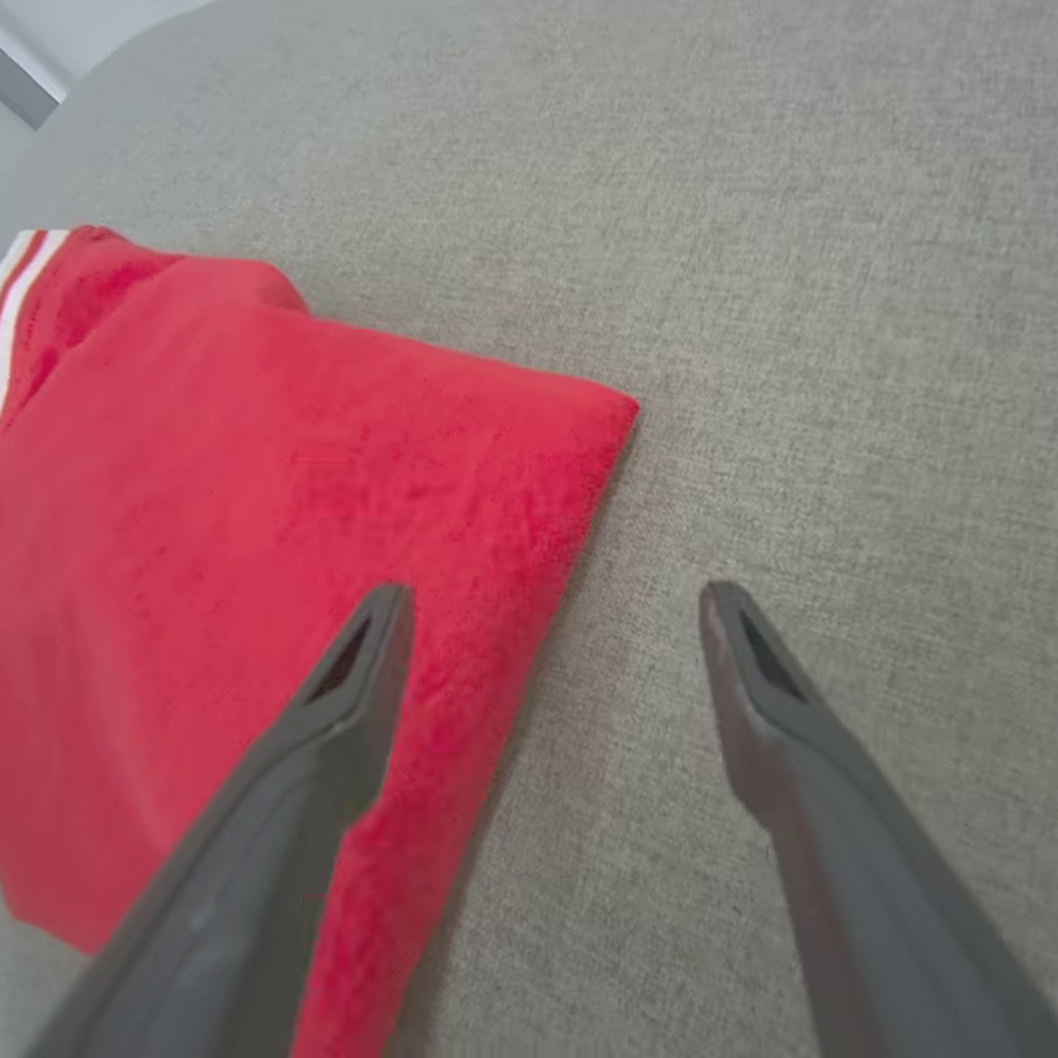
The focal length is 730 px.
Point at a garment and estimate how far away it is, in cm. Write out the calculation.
Pixel: (228, 545)
Edges: (62, 941), (311, 316)
Size in the image = sqrt((311 - 62)**2 + (941 - 316)**2) = 673 px
Actual size ~ 14.1 cm
Depth = focal length * actual size / size in the image = 730 * 14.1 / 673 = 15.3 cm
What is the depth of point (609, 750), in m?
0.136
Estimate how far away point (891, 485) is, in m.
0.132
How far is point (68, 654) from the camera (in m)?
0.153
